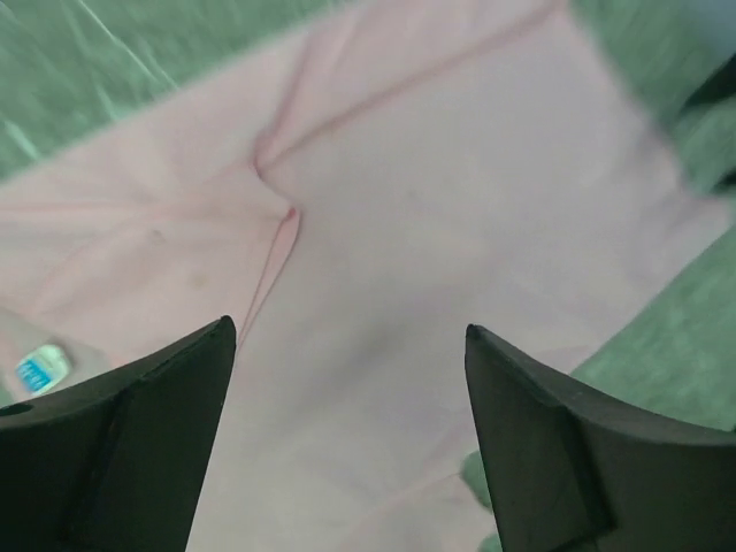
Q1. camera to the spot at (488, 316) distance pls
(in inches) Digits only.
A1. 13.8

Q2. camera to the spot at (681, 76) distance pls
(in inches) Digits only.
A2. 17.2

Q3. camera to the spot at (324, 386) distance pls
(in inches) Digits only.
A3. 12.4

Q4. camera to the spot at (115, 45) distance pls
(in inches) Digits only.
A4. 12.2

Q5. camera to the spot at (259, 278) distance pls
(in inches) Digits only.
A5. 12.3

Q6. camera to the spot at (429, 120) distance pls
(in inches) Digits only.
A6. 14.2

